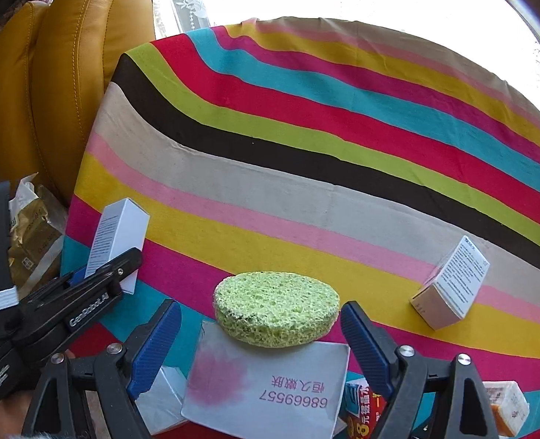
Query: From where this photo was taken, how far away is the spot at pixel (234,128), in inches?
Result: ~11.5 inches
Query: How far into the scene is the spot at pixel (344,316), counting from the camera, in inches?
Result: ~4.0 inches
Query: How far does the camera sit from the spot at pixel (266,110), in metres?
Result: ~0.304 metres
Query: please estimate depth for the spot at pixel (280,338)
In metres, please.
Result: ~0.099 metres
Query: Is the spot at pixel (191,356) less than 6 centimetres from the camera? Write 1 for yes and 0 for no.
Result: 0
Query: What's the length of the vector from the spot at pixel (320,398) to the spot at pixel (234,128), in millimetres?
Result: ~304 millimetres
